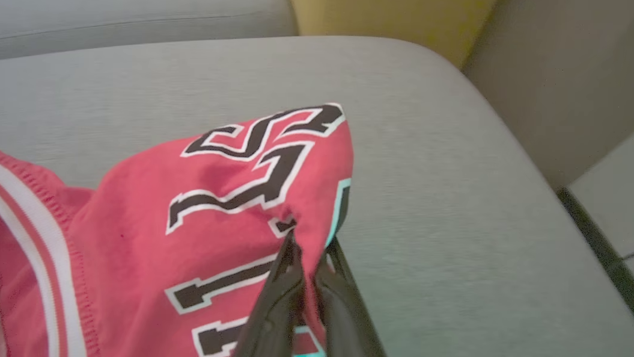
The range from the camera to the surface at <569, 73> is 435 millimetres.
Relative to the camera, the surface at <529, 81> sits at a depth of 471 millimetres.
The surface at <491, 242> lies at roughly 230 millimetres from the camera.
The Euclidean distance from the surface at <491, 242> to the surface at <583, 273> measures 76 millimetres.
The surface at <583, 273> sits 225 millimetres from the camera.
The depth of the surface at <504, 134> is 323 millimetres.
